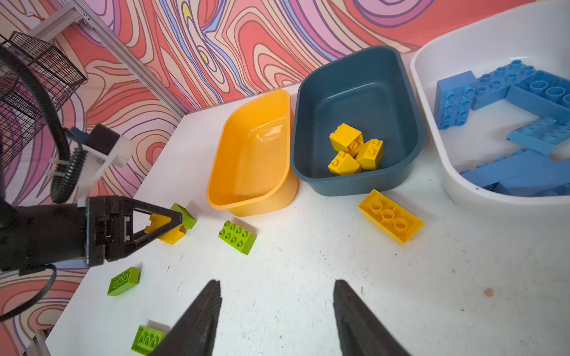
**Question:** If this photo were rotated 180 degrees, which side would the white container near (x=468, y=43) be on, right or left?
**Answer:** left

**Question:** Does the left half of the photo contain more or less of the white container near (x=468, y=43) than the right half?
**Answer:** less

